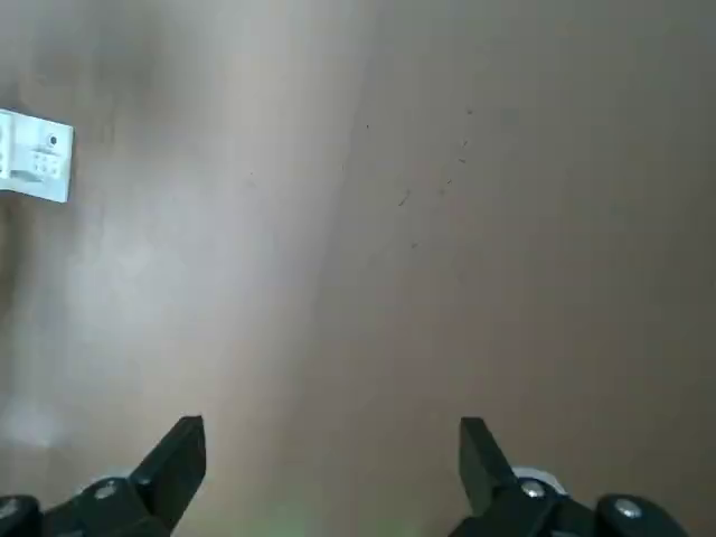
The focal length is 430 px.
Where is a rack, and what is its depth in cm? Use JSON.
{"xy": [34, 157], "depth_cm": 54.4}
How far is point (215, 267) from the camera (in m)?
0.576
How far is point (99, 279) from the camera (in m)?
0.591
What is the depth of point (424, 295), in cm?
56.1
